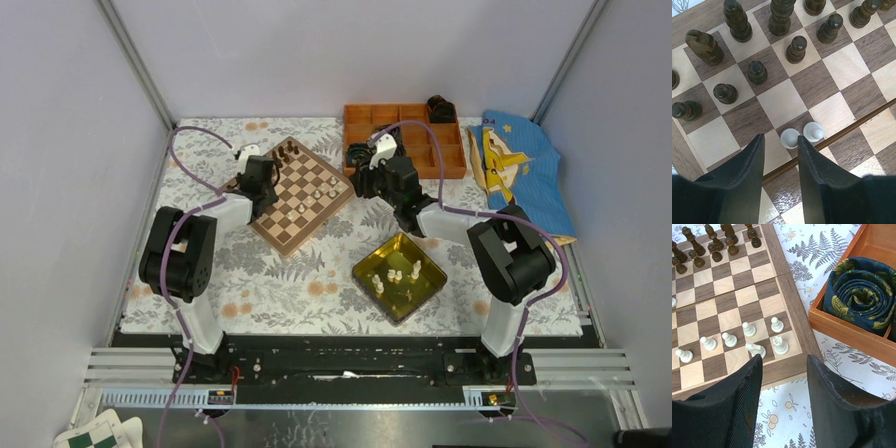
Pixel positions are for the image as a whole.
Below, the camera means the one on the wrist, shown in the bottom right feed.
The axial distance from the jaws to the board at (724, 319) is 118mm.
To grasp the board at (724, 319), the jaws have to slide left.
